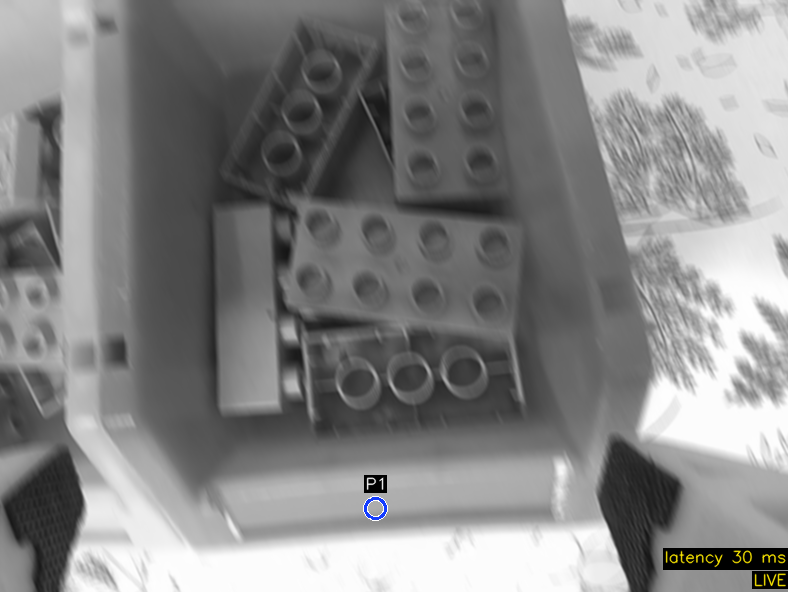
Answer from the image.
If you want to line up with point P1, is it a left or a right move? right
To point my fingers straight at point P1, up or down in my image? down
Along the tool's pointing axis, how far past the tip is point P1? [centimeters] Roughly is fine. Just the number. 5
